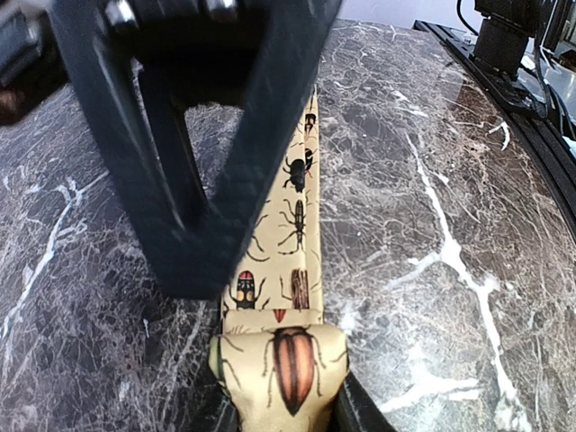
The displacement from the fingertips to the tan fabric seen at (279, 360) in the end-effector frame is 0.3 centimetres left, 2.7 centimetres up and 1.3 centimetres back.
